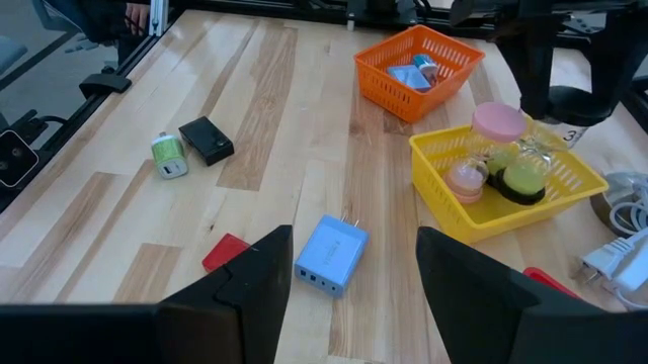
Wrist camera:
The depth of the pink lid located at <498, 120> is 28 cm.
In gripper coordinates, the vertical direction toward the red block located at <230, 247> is down.
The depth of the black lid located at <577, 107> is 25 cm.
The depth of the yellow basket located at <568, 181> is 32 cm.
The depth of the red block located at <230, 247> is 28 cm.
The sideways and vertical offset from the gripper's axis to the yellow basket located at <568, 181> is 23 cm right and 6 cm down.
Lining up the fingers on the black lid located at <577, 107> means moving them 18 cm right and 2 cm up.
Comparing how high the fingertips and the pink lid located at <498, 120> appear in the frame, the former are lower.
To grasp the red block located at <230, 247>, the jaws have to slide left.
